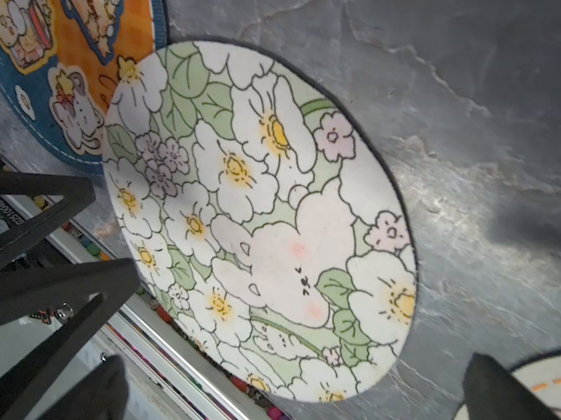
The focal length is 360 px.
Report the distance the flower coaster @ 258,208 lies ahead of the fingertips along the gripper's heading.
76 mm
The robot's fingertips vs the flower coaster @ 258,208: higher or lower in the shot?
lower
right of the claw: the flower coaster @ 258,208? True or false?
false
